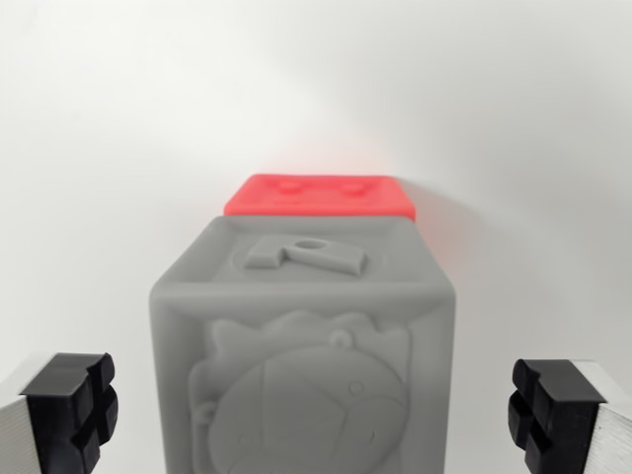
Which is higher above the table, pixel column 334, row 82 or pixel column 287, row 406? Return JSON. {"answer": "pixel column 287, row 406"}
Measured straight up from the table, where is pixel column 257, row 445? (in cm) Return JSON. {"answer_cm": 10.6}
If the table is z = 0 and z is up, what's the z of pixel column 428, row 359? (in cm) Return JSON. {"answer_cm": 10.4}
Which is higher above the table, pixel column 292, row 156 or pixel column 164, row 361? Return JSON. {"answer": "pixel column 164, row 361"}
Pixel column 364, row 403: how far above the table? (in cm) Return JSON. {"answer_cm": 10.5}
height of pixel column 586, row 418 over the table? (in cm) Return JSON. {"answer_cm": 10.6}
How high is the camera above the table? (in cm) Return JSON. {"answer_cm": 18.9}
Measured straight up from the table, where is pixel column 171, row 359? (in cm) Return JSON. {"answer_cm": 10.5}
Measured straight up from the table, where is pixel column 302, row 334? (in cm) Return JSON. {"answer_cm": 10.4}
